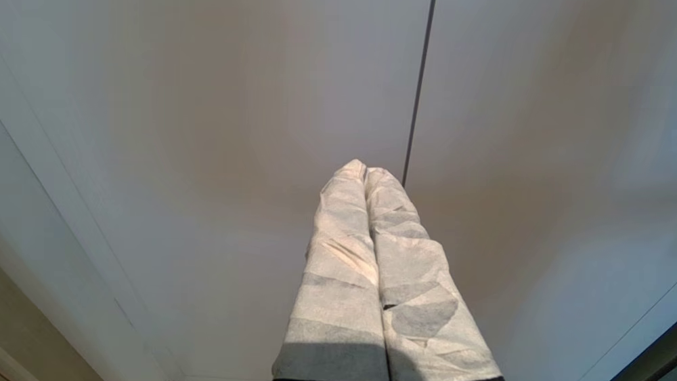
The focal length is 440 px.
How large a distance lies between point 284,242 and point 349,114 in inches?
9.16

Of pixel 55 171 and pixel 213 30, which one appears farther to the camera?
pixel 55 171

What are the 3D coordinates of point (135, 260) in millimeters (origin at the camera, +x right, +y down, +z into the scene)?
(-327, 112, 691)

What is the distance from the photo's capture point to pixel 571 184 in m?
0.497

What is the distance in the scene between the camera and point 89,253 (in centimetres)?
69.2

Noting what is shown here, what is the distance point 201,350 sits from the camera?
0.891 meters

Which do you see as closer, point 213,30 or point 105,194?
point 213,30

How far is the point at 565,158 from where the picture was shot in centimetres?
47.6

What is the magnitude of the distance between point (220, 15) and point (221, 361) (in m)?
0.755

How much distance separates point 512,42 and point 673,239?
0.344 meters

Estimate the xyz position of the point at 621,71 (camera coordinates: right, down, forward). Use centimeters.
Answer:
(25.6, -10.7, 40.7)

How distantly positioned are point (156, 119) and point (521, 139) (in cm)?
39.6

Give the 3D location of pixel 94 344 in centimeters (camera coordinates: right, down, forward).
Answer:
(-40.4, 25.4, 70.3)

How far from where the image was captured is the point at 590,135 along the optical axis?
1.497ft

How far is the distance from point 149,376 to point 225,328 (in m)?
0.246

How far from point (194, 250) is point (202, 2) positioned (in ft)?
1.234

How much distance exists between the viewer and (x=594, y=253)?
0.554 meters

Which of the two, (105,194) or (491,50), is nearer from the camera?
(491,50)

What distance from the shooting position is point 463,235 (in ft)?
1.880

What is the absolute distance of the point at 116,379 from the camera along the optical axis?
30.14 inches

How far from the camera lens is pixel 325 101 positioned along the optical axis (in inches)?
17.89
